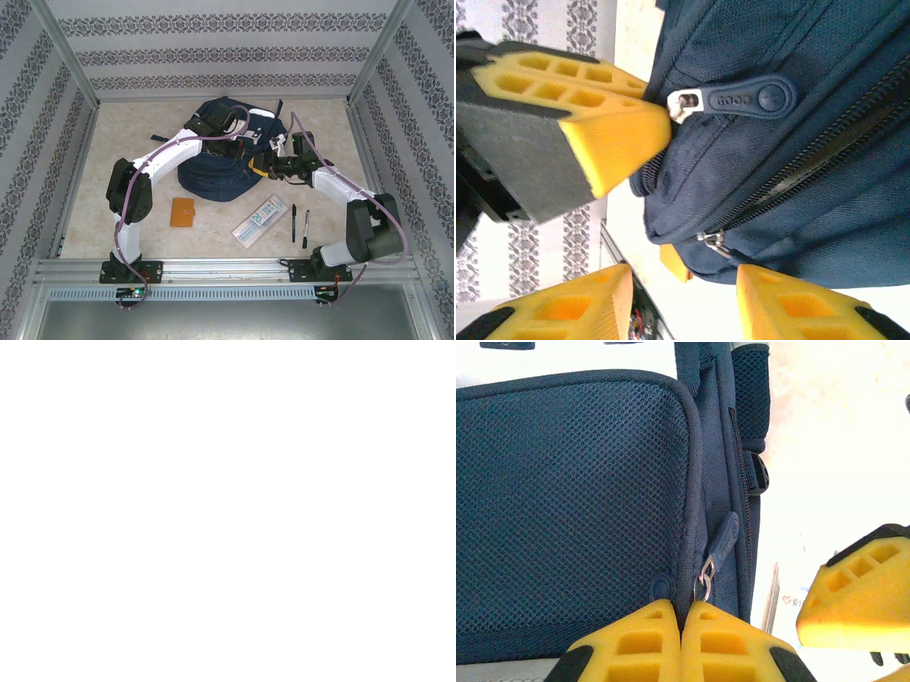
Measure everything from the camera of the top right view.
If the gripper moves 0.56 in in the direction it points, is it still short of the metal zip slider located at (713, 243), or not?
yes
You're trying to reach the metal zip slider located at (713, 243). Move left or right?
That's right.
